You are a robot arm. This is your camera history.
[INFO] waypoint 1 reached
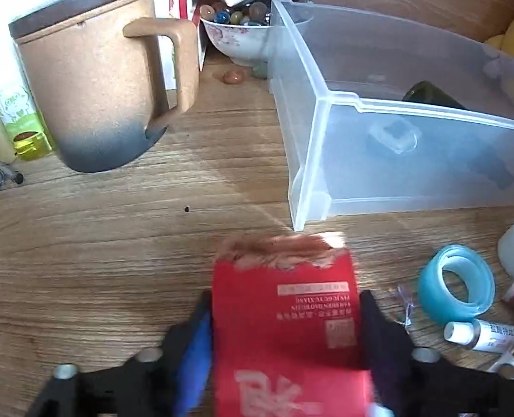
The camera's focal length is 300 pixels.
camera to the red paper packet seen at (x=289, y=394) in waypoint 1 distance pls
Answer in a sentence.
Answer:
The z-distance from the camera to the red paper packet seen at (x=289, y=394) in waypoint 1 is 85mm.
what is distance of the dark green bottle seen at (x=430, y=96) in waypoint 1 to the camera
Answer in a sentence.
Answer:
The photo places the dark green bottle seen at (x=430, y=96) in waypoint 1 at a depth of 177mm.
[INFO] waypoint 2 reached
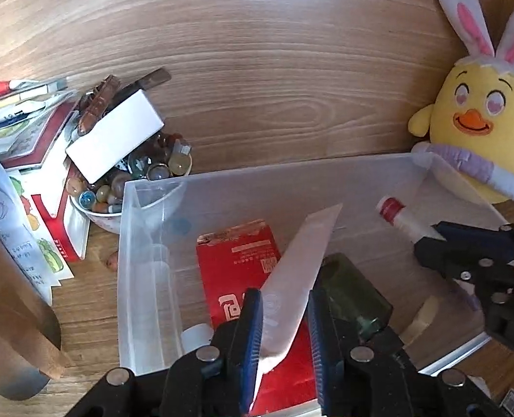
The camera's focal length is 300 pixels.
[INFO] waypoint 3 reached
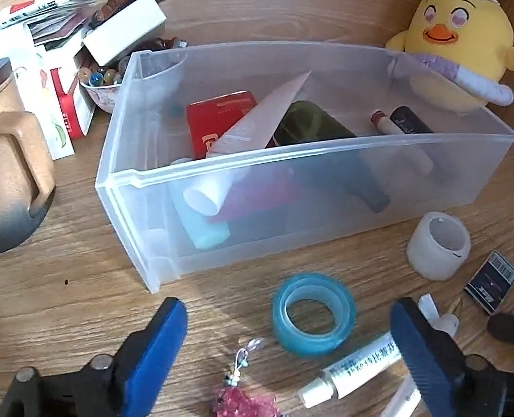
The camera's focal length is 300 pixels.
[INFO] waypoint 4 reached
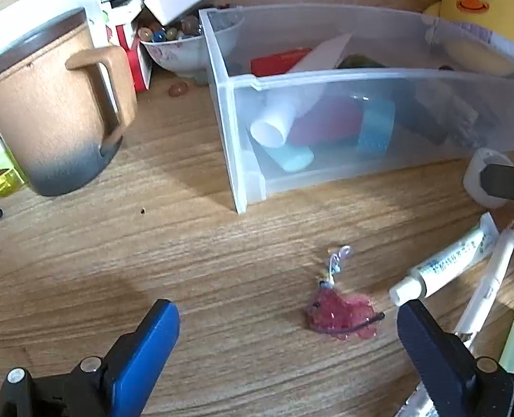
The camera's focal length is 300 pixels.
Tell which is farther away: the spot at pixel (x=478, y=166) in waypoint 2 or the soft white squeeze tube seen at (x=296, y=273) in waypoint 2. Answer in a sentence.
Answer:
Between the soft white squeeze tube seen at (x=296, y=273) in waypoint 2 and the spot at pixel (x=478, y=166) in waypoint 2, the one that lies farther from the camera is the spot at pixel (x=478, y=166) in waypoint 2.
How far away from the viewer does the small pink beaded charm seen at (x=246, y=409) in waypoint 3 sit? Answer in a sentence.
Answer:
The depth at the small pink beaded charm seen at (x=246, y=409) in waypoint 3 is 108mm.
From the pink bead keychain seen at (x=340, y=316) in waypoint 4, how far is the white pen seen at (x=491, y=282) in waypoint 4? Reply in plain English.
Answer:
Straight-line distance, the pink bead keychain seen at (x=340, y=316) in waypoint 4 to the white pen seen at (x=491, y=282) in waypoint 4: 77mm.
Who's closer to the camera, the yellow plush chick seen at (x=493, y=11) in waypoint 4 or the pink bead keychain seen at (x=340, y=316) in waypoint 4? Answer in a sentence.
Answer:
Looking at the yellow plush chick seen at (x=493, y=11) in waypoint 4 and the pink bead keychain seen at (x=340, y=316) in waypoint 4, the camera sits closer to the pink bead keychain.
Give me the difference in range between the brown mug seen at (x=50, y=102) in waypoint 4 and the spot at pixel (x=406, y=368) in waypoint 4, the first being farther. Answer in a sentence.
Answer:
Relative to the spot at pixel (x=406, y=368) in waypoint 4, the brown mug seen at (x=50, y=102) in waypoint 4 is further back by 32mm.
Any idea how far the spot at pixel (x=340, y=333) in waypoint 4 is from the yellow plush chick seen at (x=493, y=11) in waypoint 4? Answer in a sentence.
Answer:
The yellow plush chick seen at (x=493, y=11) in waypoint 4 lies at a distance from the spot at pixel (x=340, y=333) in waypoint 4 of about 394mm.
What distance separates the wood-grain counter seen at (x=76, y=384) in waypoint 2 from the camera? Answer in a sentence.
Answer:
The wood-grain counter seen at (x=76, y=384) in waypoint 2 appears at a camera distance of 147mm.
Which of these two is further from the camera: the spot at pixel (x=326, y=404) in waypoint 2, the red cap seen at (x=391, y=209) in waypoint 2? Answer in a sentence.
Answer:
In terms of distance to the camera, between the spot at pixel (x=326, y=404) in waypoint 2 and the red cap seen at (x=391, y=209) in waypoint 2 the larger belongs to the red cap seen at (x=391, y=209) in waypoint 2.
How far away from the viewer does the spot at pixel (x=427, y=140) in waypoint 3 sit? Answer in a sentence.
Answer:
The spot at pixel (x=427, y=140) in waypoint 3 appears at a camera distance of 127mm.
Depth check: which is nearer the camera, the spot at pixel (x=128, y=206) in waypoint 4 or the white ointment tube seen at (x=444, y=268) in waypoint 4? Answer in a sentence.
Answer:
The spot at pixel (x=128, y=206) in waypoint 4 and the white ointment tube seen at (x=444, y=268) in waypoint 4 differ in depth, and the closer of them is the white ointment tube seen at (x=444, y=268) in waypoint 4.
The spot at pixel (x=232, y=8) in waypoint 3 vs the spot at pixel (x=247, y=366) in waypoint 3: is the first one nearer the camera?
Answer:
no
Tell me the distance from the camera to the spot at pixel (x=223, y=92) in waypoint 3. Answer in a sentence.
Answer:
The camera is separated from the spot at pixel (x=223, y=92) in waypoint 3 by 245mm.
